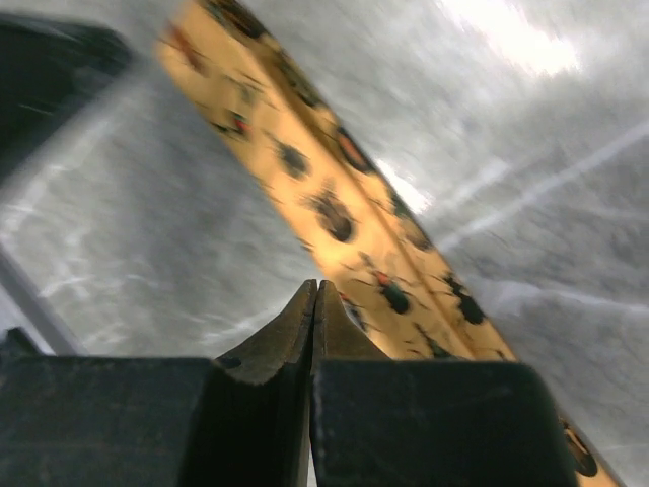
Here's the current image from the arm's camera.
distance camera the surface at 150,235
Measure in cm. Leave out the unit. 23
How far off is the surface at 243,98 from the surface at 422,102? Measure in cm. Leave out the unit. 7
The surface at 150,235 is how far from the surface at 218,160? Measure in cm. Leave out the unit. 7
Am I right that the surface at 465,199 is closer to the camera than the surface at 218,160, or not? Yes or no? Yes.
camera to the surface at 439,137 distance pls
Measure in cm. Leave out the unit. 14
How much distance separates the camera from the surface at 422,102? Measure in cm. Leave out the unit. 14
